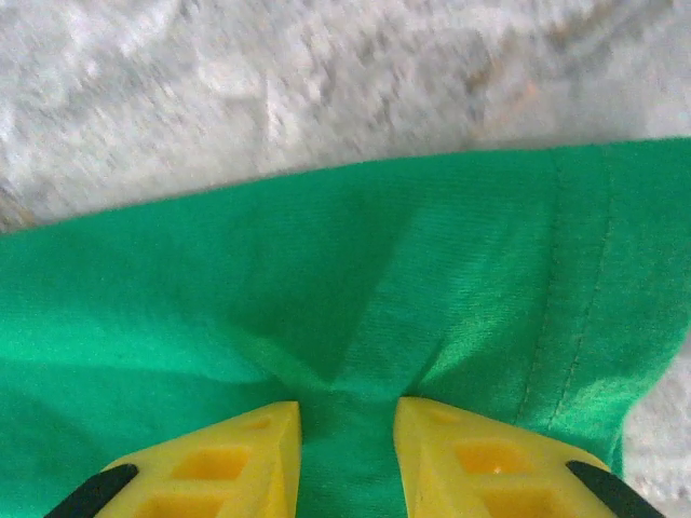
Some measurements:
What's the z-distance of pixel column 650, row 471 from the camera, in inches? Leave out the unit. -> 3.6
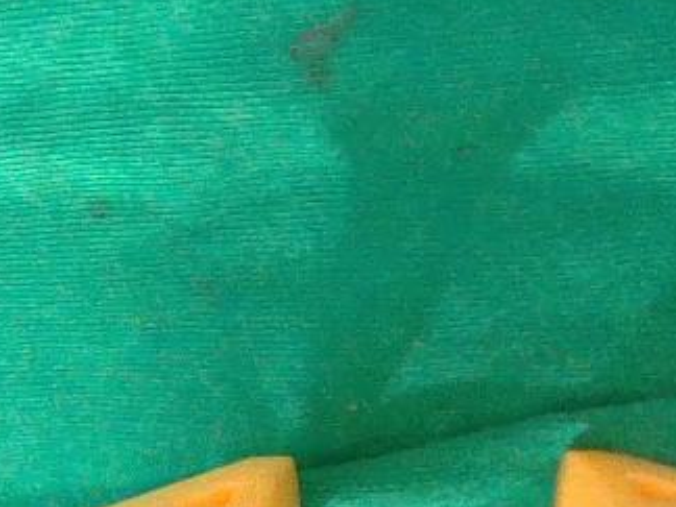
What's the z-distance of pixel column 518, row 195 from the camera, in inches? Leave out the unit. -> 3.1
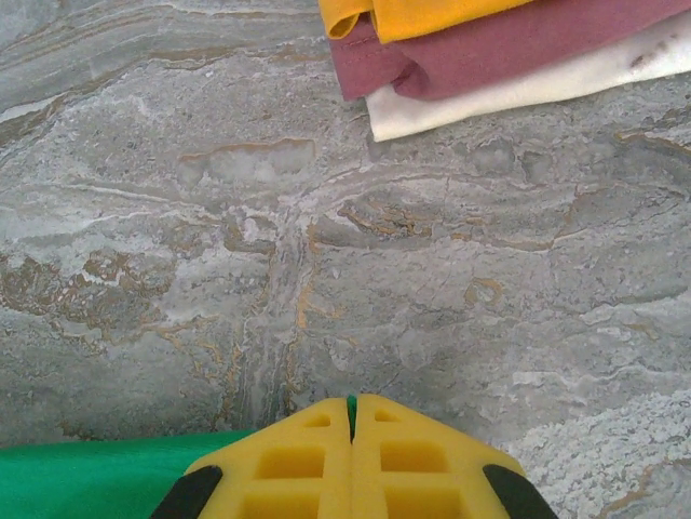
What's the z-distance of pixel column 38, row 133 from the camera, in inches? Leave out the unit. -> 8.9
